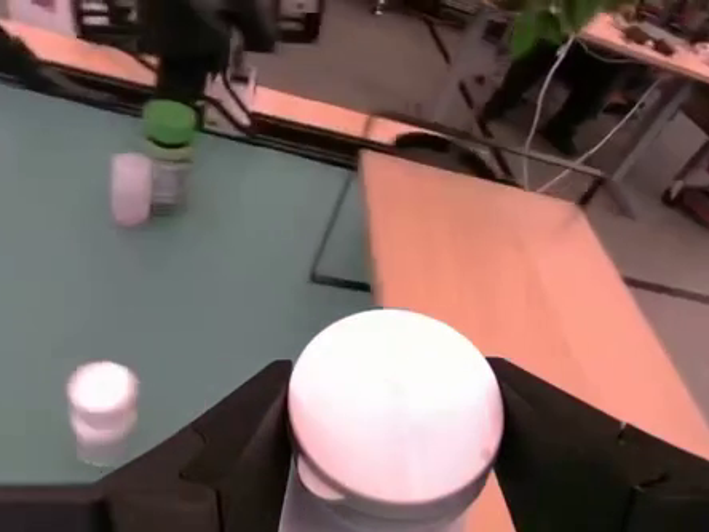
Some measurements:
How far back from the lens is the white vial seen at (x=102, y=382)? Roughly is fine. about 29 centimeters
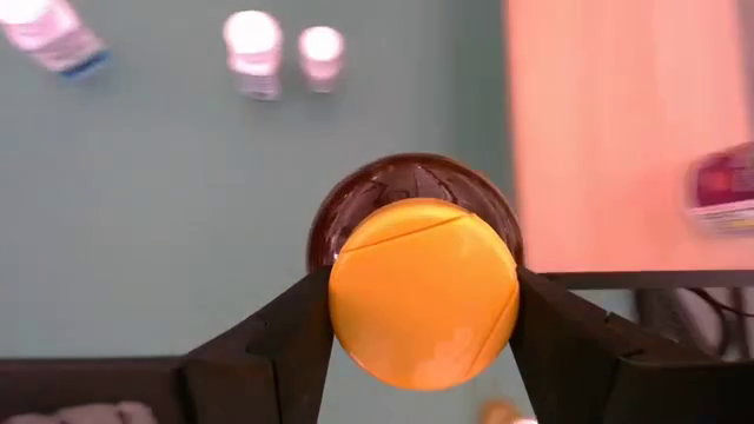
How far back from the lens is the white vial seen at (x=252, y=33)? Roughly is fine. about 32 centimeters
